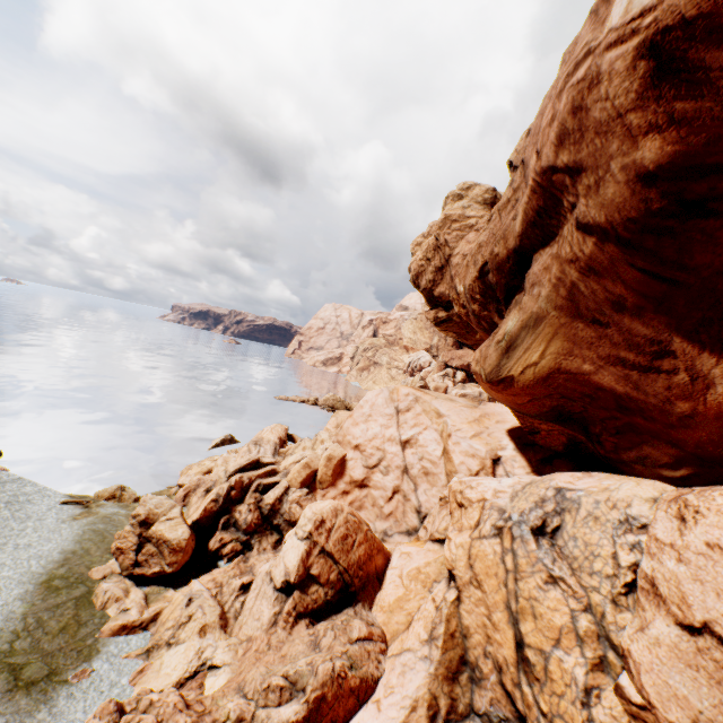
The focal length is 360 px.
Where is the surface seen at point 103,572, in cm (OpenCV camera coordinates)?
(-1082, 883, 1516)

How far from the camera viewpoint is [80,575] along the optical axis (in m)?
14.9

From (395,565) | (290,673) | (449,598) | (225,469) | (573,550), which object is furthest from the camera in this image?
(225,469)

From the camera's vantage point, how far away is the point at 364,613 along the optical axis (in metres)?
13.1

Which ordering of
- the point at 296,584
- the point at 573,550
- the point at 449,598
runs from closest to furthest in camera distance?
the point at 573,550 < the point at 449,598 < the point at 296,584

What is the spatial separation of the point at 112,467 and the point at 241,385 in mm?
41701

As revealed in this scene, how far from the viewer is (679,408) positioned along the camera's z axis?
8.29 metres

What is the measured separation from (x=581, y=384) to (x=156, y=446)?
3362cm

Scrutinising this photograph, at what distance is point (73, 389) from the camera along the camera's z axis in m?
43.6

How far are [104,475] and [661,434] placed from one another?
31.0m

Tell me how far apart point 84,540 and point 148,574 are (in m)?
4.51

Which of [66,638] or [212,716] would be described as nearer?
[212,716]

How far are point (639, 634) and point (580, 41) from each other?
44.6ft

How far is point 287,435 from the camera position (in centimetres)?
2603

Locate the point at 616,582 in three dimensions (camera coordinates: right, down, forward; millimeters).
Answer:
(5797, 5026, 8227)

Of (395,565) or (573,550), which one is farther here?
(395,565)

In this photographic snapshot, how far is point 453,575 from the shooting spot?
11859 millimetres

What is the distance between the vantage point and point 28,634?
39.4 feet

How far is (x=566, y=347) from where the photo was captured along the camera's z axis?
995 cm

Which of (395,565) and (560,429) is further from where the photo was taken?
(395,565)

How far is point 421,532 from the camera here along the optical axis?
53.2ft

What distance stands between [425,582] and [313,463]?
8589 mm

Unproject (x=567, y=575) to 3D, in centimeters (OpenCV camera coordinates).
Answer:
(511, 531, 896)
